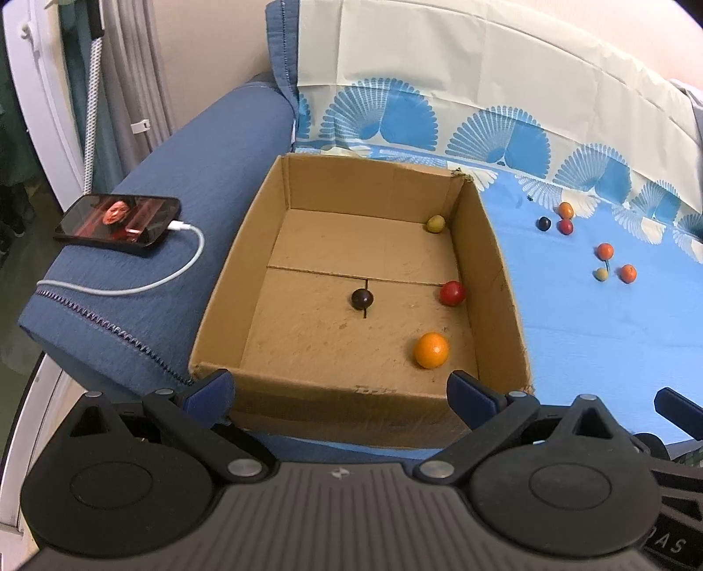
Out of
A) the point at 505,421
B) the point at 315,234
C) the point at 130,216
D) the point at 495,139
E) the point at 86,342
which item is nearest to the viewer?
the point at 505,421

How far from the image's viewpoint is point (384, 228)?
49.3 cm

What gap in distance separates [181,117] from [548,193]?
1.094m

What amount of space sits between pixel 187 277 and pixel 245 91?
514mm

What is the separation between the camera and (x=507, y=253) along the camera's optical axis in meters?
0.511

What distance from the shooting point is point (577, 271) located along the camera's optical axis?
490mm

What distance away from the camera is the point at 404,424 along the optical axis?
265mm

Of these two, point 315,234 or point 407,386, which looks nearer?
point 407,386

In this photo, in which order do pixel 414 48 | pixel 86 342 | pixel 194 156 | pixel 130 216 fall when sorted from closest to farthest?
pixel 86 342 < pixel 130 216 < pixel 194 156 < pixel 414 48

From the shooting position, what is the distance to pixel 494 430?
0.073 metres

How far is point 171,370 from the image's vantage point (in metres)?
0.266

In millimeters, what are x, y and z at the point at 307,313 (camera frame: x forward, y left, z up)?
(391, 42, -23)

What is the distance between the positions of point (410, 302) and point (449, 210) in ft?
0.574

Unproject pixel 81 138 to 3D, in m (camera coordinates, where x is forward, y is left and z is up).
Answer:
(0.586, 0.697, 0.416)

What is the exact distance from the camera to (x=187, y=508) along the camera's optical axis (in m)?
0.044

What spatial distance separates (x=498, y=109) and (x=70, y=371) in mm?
869

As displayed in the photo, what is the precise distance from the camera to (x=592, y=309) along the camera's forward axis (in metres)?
0.436

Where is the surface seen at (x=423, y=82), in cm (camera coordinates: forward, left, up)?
(57.6, -17.1, 45.0)

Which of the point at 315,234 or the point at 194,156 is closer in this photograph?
the point at 194,156

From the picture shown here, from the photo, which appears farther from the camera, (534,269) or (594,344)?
(534,269)

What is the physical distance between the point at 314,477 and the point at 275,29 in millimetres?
772

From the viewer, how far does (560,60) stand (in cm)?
47.2

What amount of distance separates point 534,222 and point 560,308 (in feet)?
0.708
